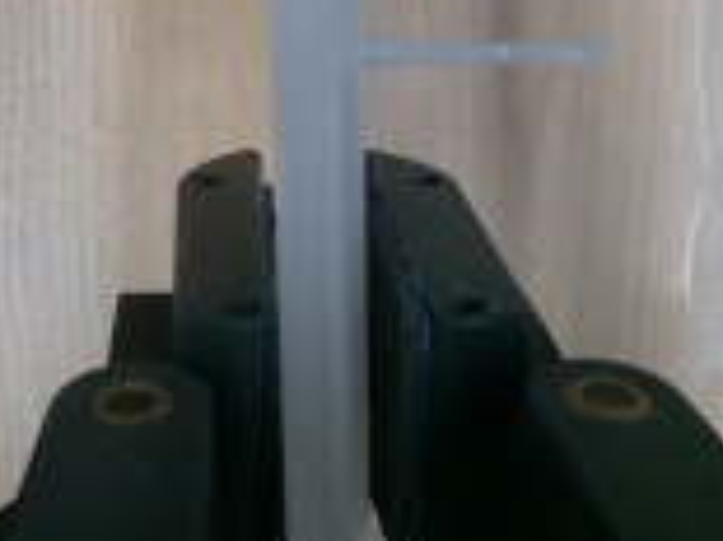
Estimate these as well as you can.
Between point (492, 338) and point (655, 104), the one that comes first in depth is point (492, 338).
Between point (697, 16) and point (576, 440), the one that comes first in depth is point (576, 440).
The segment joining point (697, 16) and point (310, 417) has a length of 4.7 inches.
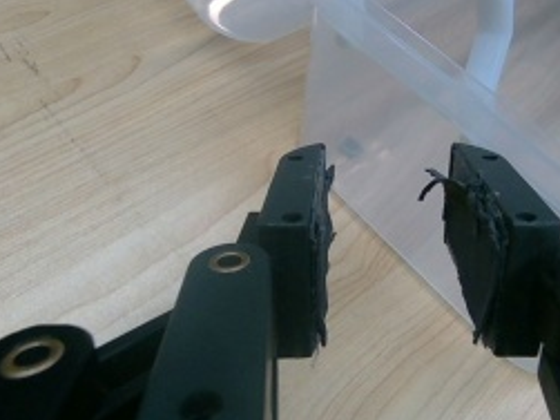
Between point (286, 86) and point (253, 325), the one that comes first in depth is point (253, 325).
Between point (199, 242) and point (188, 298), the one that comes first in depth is point (188, 298).
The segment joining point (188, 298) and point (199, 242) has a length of 5.9 inches.
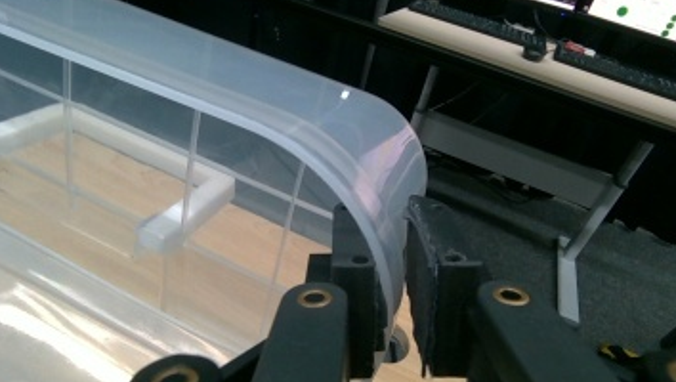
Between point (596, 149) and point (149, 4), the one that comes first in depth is point (149, 4).
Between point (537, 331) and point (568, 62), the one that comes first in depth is point (537, 331).
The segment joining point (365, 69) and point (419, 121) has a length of 21.1 inches.
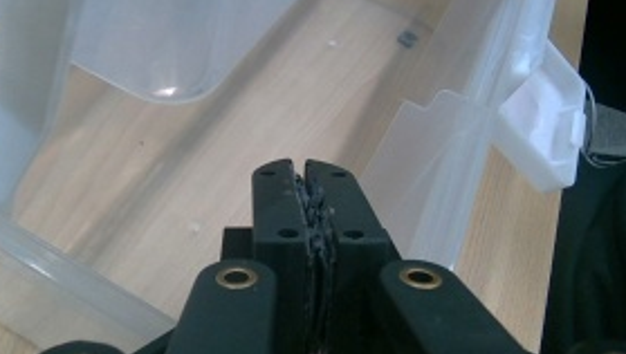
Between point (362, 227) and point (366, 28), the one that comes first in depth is point (362, 227).
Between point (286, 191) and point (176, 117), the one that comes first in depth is point (286, 191).
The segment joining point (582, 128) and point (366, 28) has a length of 6.8 inches.
